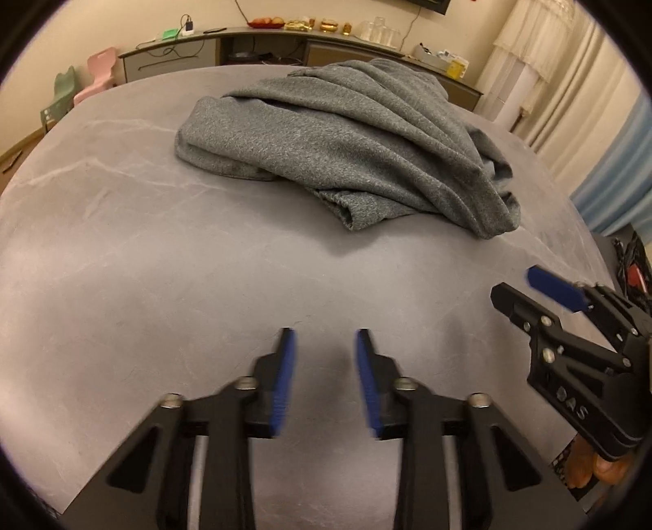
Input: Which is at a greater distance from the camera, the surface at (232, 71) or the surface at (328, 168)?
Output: The surface at (232, 71).
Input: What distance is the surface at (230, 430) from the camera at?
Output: 2.3 inches.
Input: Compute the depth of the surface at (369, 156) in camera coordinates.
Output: 6.7 inches.
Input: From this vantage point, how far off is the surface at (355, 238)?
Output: 7.1 inches.
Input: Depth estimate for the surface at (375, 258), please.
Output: 6.9 inches.
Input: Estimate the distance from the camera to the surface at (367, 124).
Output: 7.6 inches.
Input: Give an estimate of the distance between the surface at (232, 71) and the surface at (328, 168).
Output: 14.3 inches.
